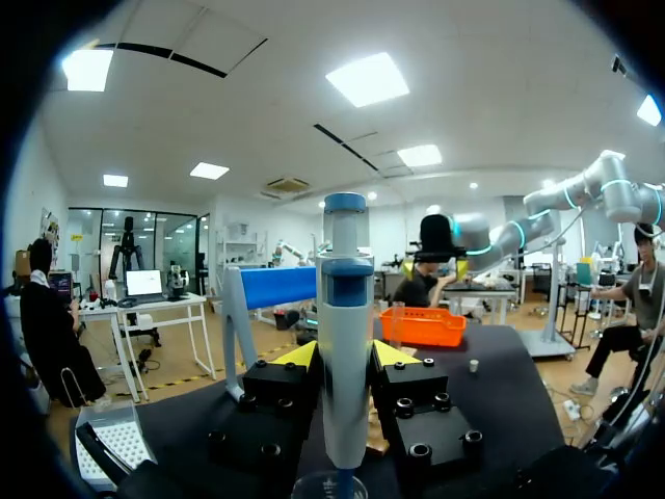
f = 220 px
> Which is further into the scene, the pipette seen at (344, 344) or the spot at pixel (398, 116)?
The spot at pixel (398, 116).
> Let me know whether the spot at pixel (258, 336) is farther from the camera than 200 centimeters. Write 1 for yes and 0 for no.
1
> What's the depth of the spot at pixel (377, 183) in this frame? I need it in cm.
Roughly 416.1 centimeters.
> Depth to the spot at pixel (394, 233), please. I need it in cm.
Roughly 570.6 centimeters.
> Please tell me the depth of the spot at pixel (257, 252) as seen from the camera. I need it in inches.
Roughly 198.7 inches.
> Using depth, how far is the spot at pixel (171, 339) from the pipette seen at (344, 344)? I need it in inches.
Roughly 129.3 inches.
